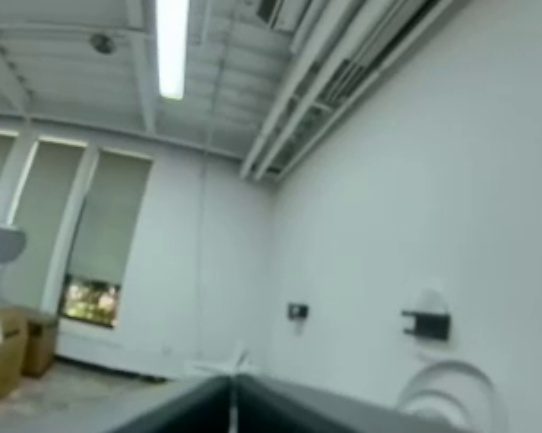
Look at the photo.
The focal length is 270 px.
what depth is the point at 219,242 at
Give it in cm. 294.3cm.
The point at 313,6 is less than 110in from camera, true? Yep.
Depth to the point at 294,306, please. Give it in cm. 193.0cm.
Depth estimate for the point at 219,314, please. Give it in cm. 270.8cm.
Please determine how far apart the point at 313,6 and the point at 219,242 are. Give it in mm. 2327mm.
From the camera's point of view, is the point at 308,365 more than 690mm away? Yep.
